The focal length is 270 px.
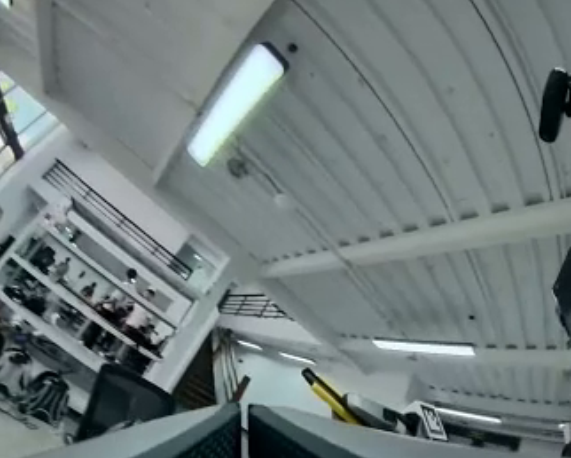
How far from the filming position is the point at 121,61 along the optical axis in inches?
78.75

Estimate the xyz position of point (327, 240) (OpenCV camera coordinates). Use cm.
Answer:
(43.1, 11.5, 277.8)

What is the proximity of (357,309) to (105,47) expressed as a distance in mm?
4146

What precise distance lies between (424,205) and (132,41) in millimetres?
2657

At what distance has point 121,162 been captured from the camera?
298.3 centimetres

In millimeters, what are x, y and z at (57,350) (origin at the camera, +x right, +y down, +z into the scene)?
(-2538, 1305, 2138)

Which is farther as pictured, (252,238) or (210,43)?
(252,238)

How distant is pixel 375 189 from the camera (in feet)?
6.832

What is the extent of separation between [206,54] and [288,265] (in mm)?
2409

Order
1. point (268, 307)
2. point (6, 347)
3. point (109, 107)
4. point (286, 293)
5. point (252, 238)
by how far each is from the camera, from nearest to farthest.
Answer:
point (6, 347) < point (109, 107) < point (252, 238) < point (286, 293) < point (268, 307)

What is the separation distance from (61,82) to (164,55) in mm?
1909

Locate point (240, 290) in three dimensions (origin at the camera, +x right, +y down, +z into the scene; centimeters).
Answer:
(-150.1, 204.8, 869.8)

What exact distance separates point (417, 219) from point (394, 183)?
1.214 feet

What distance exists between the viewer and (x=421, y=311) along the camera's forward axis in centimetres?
292.4

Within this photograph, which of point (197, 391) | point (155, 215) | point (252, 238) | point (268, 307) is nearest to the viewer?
point (252, 238)

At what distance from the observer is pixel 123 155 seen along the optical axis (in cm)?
300.3

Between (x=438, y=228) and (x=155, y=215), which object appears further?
(x=155, y=215)

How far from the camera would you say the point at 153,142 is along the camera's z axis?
108.05 inches

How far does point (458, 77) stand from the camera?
127.1 centimetres

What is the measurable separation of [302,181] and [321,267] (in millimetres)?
1003

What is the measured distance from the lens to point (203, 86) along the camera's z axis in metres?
1.745

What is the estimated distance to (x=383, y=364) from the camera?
4.545 metres

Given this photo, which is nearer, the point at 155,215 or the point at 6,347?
the point at 6,347
